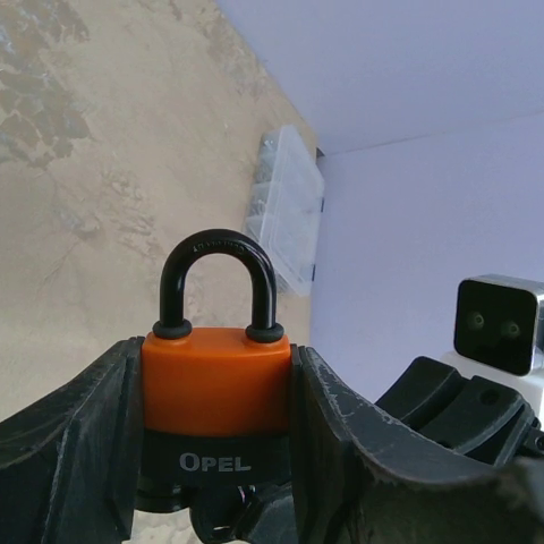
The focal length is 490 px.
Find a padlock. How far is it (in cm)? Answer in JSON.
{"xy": [215, 368], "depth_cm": 12.9}
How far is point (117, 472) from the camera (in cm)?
10.5
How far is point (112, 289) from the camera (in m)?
0.414
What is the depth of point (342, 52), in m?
0.670
